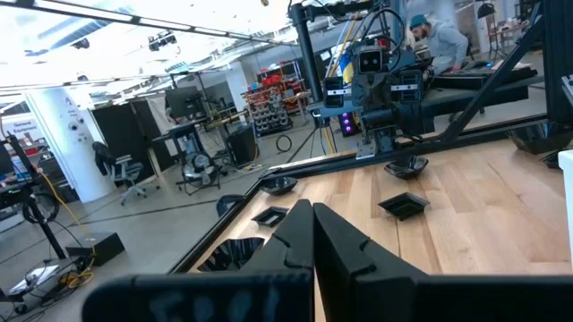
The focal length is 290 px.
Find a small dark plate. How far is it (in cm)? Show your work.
Position in the image: (271, 216)
Edge pixels: (259, 224), (283, 208)
Size in the image = √((283 − 259)² + (224 − 208)²) = 29 px
Physical size ≈ 5.3 cm
Depth = focal length × physical size ÷ size in the image = 290 × 5.3 ÷ 29 = 53.0 cm
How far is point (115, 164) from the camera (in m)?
4.639
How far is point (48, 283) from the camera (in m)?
2.589
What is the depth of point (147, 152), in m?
4.953
